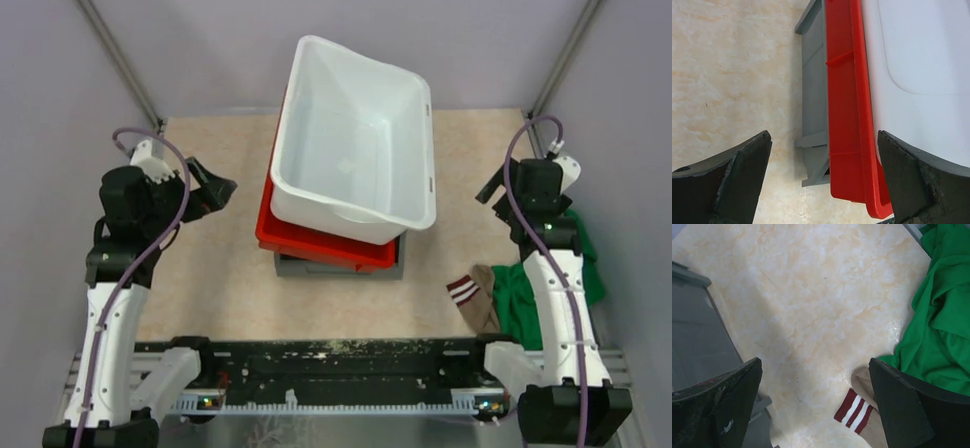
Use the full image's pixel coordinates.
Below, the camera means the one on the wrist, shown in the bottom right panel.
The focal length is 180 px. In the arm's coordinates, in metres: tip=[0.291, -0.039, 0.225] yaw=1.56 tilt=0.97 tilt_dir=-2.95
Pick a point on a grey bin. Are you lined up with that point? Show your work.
Grey bin: at (695, 331)
Where the gripper would land if it went straight down: (848, 355)
Error right in the image ≈ -0.266 m
Error up in the image ≈ 0.041 m
Image right, in the arm's axes = (cos(yaw), sin(yaw)) = (cos(1.56), sin(1.56)) = (0.011, 1.000)
Image up, in the arm's axes = (-sin(yaw), cos(yaw)) = (-1.000, 0.011)
Move = error right × image right + error up × image up = -0.266 × (0.011, 1.000) + 0.041 × (-1.000, 0.011) = (-0.044, -0.266) m
Target = tip + move = (0.291, -0.039) + (-0.044, -0.266) = (0.247, -0.305) m
Length of the move = √((-0.044)² + (-0.266)²) = 0.270 m
Lined up (within 0.02 m)? 0.270 ≥ 0.02, so no
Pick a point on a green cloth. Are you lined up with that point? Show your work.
Green cloth: at (942, 327)
Where the gripper would land if it went straight down: (848, 355)
Error right in the image ≈ 0.150 m
Error up in the image ≈ 0.047 m
Image right, in the arm's axes = (cos(yaw), sin(yaw)) = (cos(1.56), sin(1.56)) = (0.011, 1.000)
Image up, in the arm's axes = (-sin(yaw), cos(yaw)) = (-1.000, 0.011)
Move = error right × image right + error up × image up = 0.150 × (0.011, 1.000) + 0.047 × (-1.000, 0.011) = (-0.045, 0.151) m
Target = tip + move = (0.291, -0.039) + (-0.045, 0.151) = (0.246, 0.112) m
Length of the move = √((-0.045)² + 0.151²) = 0.158 m
Lined up (within 0.02 m)? 0.158 ≥ 0.02, so no
